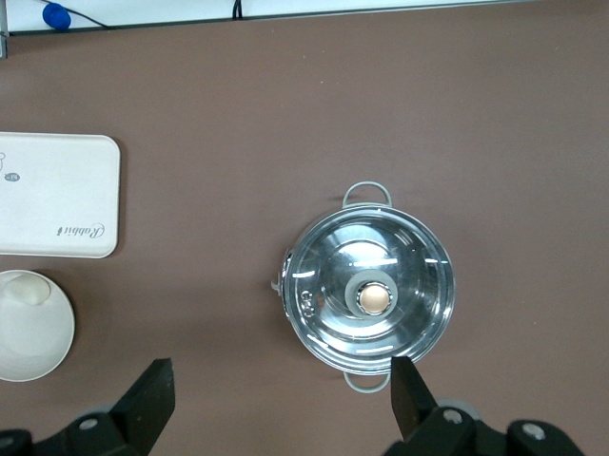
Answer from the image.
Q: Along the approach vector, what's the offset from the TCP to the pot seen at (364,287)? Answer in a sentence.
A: The remaining forward travel before the fingers are even with the pot is 0.313 m.
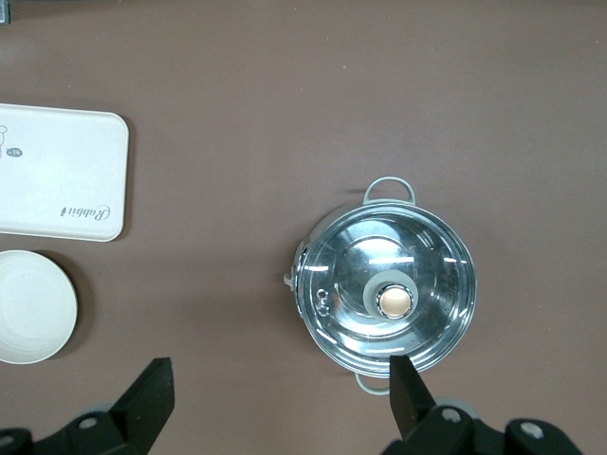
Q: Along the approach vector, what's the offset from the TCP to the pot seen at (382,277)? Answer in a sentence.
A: The remaining forward travel before the fingers are even with the pot is 0.305 m.
